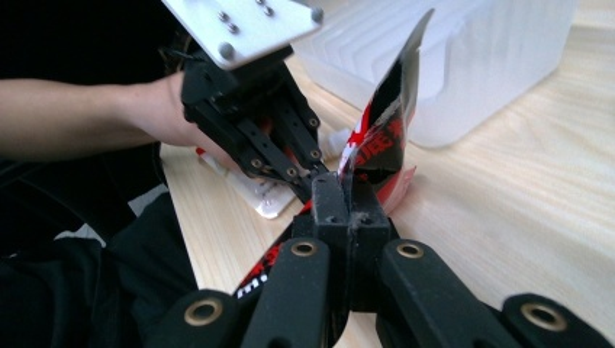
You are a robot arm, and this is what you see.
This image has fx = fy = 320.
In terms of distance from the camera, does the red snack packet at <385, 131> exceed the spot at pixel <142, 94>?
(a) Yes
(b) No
(b)
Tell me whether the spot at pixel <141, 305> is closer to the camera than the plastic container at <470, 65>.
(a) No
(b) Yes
(a)
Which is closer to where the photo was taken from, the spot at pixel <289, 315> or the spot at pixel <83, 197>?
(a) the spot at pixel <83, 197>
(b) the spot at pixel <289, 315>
(b)
